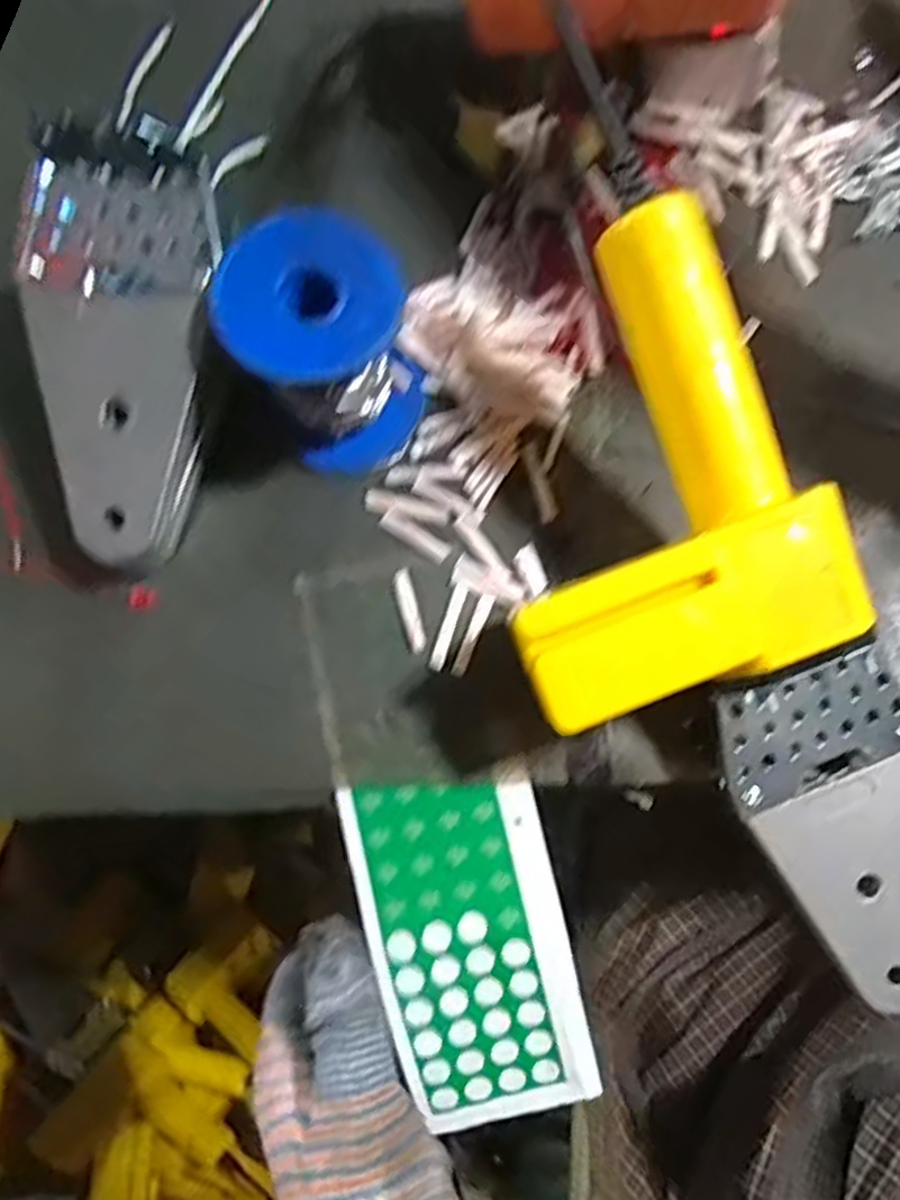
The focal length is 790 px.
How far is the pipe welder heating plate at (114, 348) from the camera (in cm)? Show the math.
Edge pixels: (149, 120), (123, 577)
Real size ~ 16.1 cm
Apparent size = sqrt((149 - 123)**2 + (577 - 120)**2) = 458 px
Depth = focal length * real size / apparent size = 790 * 16.1 / 458 = 27.8 cm
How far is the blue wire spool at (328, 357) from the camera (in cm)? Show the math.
Edge pixels: (252, 225), (408, 442)
Real size ~ 9.8 cm
Apparent size = sqrt((408 - 252)**2 + (442 - 225)**2) = 267 px
Depth = focal length * real size / apparent size = 790 * 9.8 / 267 = 29.0 cm
